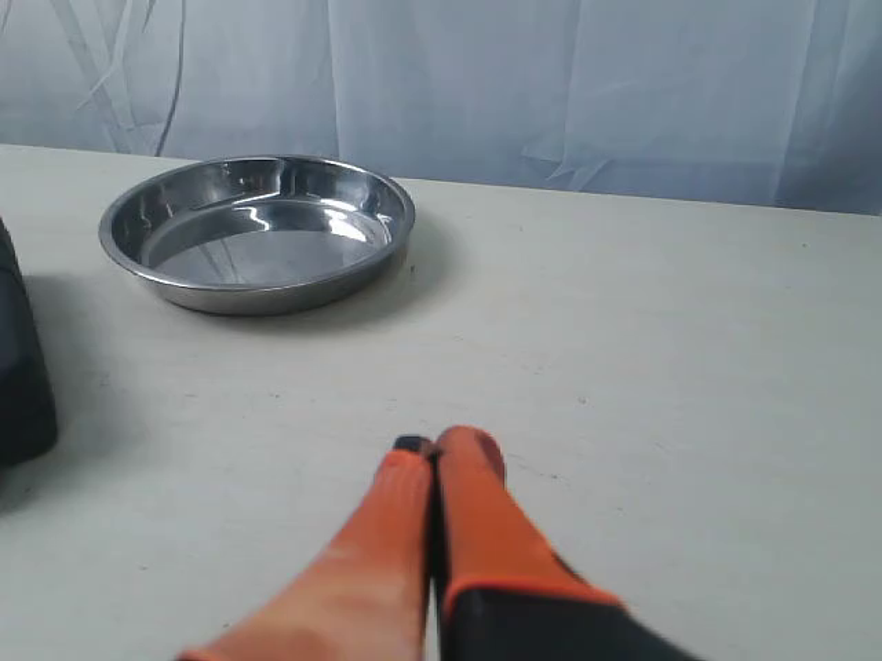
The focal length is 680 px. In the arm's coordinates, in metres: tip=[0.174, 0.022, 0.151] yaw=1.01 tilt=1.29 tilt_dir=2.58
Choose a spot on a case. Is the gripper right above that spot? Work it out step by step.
Case: at (21, 364)
Where the gripper would land: below the picture
Gap right in the picture ≈ -0.201 m
Gap up in the picture ≈ 0.179 m
Picture right, in the arm's axes = (cos(yaw), sin(yaw)) = (cos(1.01), sin(1.01)) = (0.532, 0.847)
Picture up, in the arm's axes = (-sin(yaw), cos(yaw)) = (-0.847, 0.532)
Move = gap right * picture right + gap up * picture up = -0.201 * (0.532, 0.847) + 0.179 * (-0.847, 0.532) = (-0.259, -0.075) m
New position = tip + move = (0.174, 0.022) + (-0.259, -0.075) = (-0.085, -0.053) m
Length of the move = sqrt((-0.259)^2 + (-0.075)^2) = 0.270 m
Lined up (within 0.02 m)? 0.270 >= 0.02, so no
